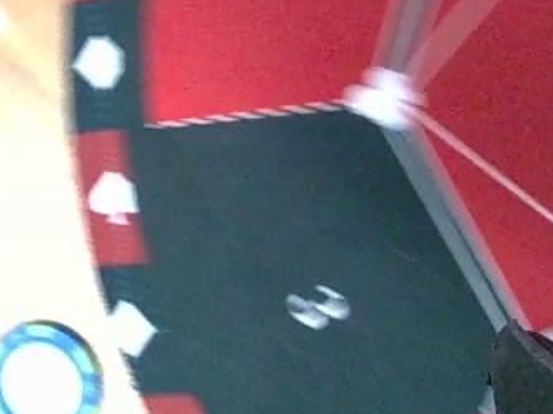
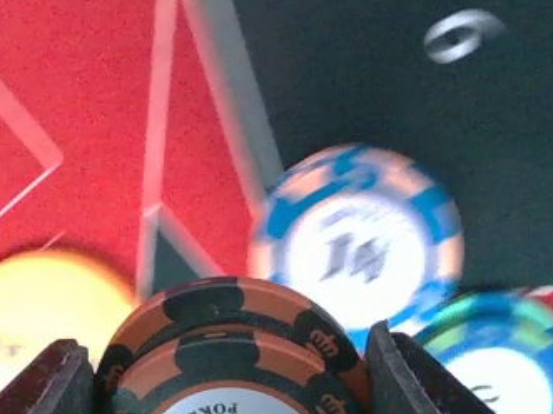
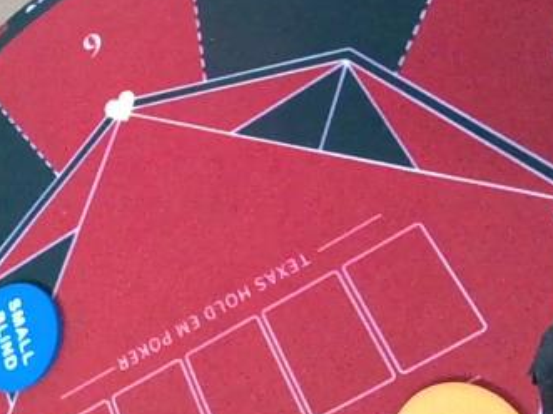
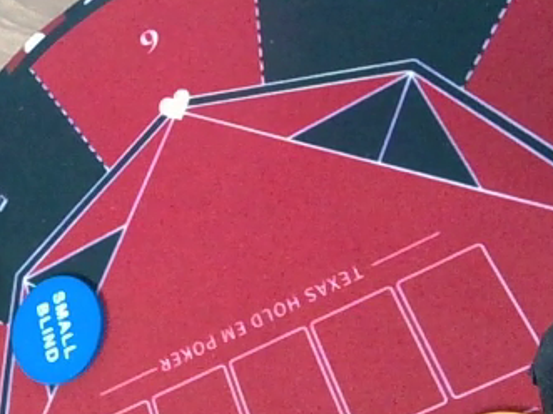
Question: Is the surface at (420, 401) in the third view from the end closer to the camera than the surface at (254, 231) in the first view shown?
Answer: Yes

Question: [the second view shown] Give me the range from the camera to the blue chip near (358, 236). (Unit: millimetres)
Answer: 133

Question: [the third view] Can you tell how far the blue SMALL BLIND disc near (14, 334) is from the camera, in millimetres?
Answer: 296

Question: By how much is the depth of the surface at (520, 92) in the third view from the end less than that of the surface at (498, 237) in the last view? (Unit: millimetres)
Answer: 108

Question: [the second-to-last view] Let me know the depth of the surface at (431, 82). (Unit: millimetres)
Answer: 271

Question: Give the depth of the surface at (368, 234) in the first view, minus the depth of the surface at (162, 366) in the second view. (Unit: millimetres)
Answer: 107

